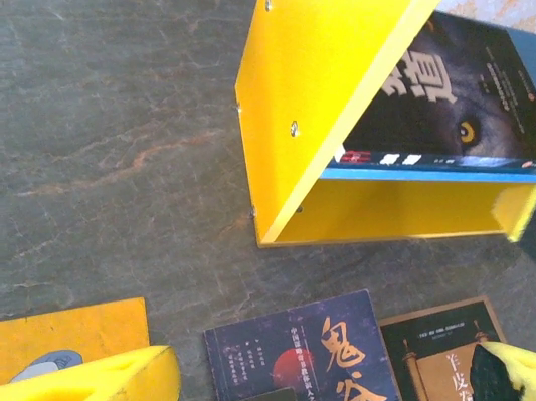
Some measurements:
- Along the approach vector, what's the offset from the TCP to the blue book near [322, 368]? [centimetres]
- approx. 17.6 cm
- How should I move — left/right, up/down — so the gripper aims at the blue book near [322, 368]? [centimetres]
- right: 0.1 cm, down: 18.7 cm
